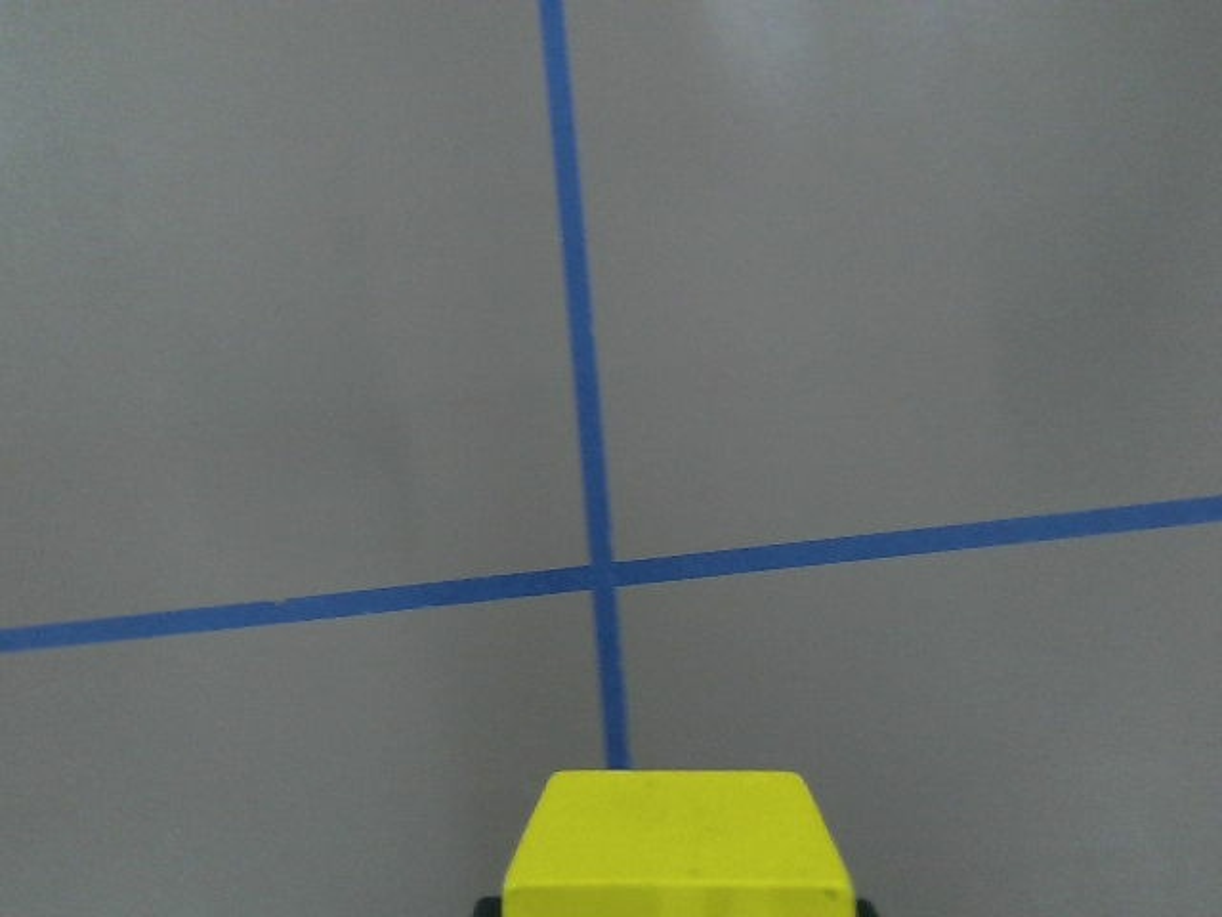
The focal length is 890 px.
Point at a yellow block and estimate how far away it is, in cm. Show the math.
Pixel: (617, 841)
Opposite edges: (520, 844), (833, 844)
Span in pixels = 833 - 520 = 313 px
Physical span ~ 5.0 cm
Depth = focal length * physical span / span in pixels = 890 * 5.0 / 313 = 14.2 cm
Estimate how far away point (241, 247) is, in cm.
36.9
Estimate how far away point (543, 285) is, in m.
0.360
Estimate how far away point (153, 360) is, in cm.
37.0
